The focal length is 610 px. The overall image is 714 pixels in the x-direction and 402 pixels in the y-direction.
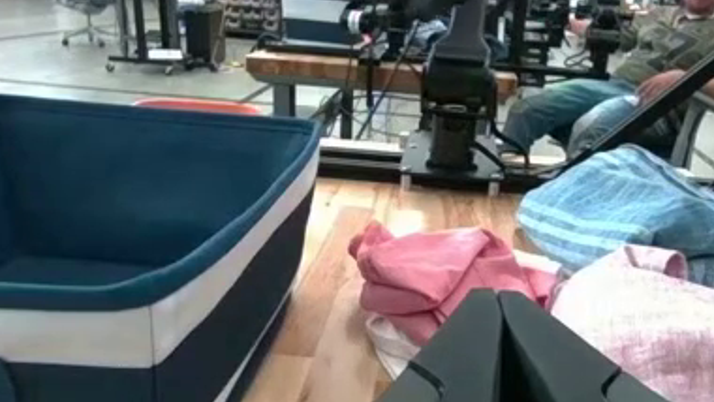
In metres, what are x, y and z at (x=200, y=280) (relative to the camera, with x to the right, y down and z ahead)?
(-0.064, 0.034, 0.264)

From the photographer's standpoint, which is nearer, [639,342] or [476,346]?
[476,346]

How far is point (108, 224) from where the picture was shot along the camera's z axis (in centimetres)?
51.8

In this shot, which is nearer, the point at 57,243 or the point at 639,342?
the point at 639,342

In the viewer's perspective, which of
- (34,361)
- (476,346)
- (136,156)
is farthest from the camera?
(136,156)

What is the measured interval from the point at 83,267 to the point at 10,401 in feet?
0.886

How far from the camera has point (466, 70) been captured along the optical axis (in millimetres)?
694

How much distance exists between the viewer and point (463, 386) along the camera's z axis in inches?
2.70

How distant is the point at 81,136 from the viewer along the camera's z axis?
502 mm

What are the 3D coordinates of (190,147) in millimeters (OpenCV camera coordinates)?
(-125, -40, 489)

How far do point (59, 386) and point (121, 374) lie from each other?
0.086 ft

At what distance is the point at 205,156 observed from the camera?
0.489 m

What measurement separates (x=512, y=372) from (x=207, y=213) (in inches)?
17.35

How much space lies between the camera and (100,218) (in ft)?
1.699

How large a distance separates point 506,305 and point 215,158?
1.369 ft

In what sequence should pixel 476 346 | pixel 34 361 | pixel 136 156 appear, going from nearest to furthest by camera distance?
pixel 476 346
pixel 34 361
pixel 136 156

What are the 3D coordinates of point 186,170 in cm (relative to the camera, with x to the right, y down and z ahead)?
(-12.9, -2.3, 49.4)

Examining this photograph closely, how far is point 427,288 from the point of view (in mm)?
409

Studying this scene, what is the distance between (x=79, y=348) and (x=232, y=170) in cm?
25.3

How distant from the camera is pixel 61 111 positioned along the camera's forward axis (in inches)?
19.63

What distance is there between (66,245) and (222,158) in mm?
156

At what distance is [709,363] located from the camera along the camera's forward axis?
277 mm
